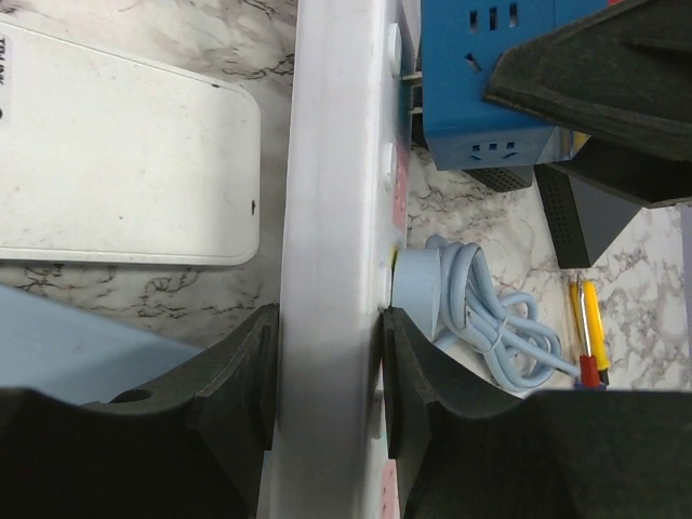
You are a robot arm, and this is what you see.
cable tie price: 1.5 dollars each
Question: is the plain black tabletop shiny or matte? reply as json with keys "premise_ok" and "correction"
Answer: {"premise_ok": false, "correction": "the tabletop isn't plain black, it's pale with a marble-like pattern"}

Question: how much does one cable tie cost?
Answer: one cable tie costs 1.5 dollars.

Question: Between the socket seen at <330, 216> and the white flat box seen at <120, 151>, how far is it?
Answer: 72mm

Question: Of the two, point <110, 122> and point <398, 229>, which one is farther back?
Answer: point <398, 229>

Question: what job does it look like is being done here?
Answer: plugging in or unplugging a blue adapter

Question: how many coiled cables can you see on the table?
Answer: there's one coiled cable.

